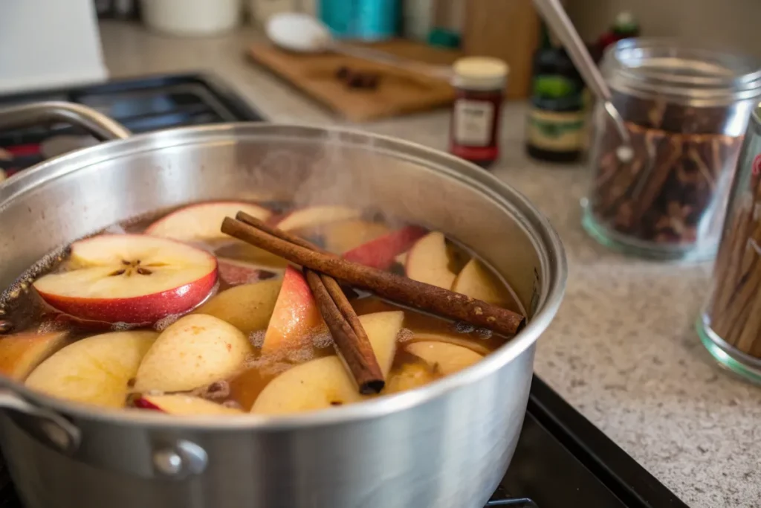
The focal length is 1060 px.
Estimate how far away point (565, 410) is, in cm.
49.3
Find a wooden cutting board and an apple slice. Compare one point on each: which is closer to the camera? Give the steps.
Wooden cutting board: at (363, 101), depth ≈ 78.3 cm
Apple slice: at (129, 279), depth ≈ 49.4 cm
Depths: 49.4 < 78.3
Closer: apple slice
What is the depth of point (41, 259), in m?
0.523
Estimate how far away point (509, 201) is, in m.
0.491
